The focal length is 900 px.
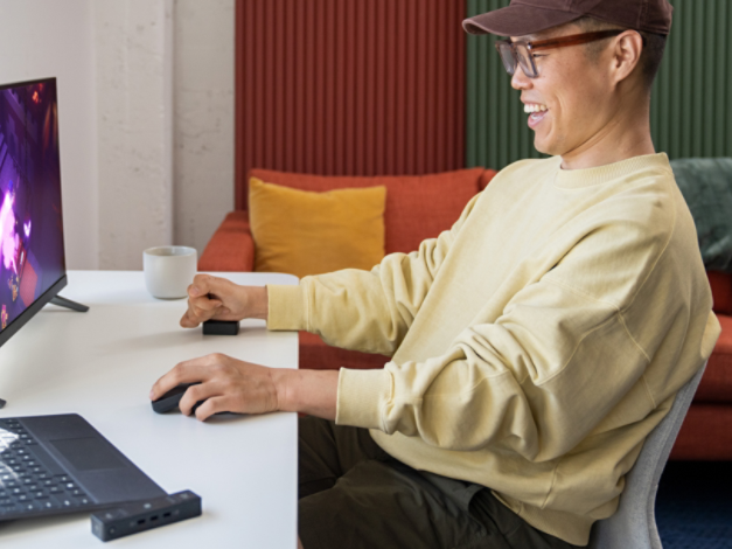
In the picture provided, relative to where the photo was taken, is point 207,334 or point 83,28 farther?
point 83,28

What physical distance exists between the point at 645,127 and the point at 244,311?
2.27ft

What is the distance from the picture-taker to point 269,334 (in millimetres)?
1482

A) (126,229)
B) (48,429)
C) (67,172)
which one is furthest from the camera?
(126,229)

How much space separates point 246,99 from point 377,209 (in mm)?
790

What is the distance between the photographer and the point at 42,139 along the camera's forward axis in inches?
59.0

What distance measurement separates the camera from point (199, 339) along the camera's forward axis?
1.44 meters

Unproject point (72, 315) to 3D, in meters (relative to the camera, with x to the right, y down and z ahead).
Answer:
(-0.51, 0.07, 1.55)

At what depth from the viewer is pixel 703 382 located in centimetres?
246

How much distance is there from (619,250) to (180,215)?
2773 millimetres

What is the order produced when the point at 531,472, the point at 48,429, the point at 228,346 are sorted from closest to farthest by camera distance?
the point at 48,429 < the point at 531,472 < the point at 228,346

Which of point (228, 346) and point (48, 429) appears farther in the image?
point (228, 346)

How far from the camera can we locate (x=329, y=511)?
1.21m

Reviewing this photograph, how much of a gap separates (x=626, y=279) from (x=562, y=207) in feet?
0.79

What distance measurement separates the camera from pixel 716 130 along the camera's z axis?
141 inches

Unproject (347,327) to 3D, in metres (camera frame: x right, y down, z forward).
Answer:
(-0.03, 0.09, 1.55)

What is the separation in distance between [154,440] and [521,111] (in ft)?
9.32

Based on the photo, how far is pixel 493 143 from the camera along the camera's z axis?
3.59 meters

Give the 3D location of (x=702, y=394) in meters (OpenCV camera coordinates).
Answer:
(0.91, 0.32, 2.46)

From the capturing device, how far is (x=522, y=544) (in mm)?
1232

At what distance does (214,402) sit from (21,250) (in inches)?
19.0

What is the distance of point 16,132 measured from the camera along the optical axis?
133 centimetres

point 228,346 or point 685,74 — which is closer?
point 228,346
